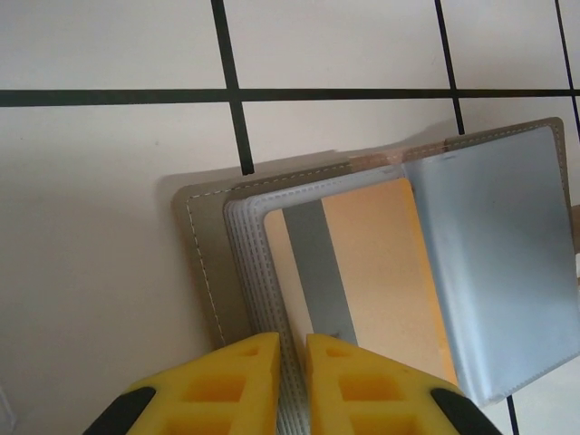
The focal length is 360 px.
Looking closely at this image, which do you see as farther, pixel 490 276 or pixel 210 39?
pixel 490 276

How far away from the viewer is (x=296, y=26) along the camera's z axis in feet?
0.388

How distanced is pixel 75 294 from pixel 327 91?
3.80 inches

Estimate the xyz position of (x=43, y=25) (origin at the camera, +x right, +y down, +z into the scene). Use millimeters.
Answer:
(-59, -47, 86)

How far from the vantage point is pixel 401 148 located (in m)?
0.135

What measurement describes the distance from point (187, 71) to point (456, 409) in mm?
101

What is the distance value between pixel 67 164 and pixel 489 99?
17.0 centimetres

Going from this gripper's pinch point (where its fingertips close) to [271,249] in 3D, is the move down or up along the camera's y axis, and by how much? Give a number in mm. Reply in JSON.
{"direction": "up", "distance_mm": 26}

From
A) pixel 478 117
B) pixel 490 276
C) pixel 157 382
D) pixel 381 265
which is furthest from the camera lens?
pixel 478 117

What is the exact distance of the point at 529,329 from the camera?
0.139 m

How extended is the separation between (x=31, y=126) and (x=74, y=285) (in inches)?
1.52

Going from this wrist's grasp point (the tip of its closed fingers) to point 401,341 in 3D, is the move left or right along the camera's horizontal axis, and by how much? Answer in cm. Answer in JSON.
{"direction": "right", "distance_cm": 3.3}

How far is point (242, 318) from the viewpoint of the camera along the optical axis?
0.329 ft

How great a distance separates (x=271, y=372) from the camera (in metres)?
0.072

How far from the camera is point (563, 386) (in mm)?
171

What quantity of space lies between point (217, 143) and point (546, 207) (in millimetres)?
134

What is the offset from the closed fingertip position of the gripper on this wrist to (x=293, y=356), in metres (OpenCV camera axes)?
(0.000, 0.001, -0.001)

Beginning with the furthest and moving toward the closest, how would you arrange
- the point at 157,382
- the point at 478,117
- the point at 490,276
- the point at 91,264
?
1. the point at 478,117
2. the point at 490,276
3. the point at 91,264
4. the point at 157,382

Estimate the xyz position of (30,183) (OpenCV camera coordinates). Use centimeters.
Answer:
(-6.0, -0.8, 8.2)

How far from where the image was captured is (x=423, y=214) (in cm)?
12.3

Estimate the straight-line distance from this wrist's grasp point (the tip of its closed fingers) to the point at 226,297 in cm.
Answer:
2.3

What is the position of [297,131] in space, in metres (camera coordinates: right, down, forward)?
(0.003, -0.028, 0.115)

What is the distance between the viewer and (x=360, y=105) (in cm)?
12.8

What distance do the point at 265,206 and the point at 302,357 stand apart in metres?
0.041

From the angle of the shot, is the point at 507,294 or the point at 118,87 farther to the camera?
the point at 507,294

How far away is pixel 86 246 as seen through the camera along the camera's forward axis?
0.086 meters
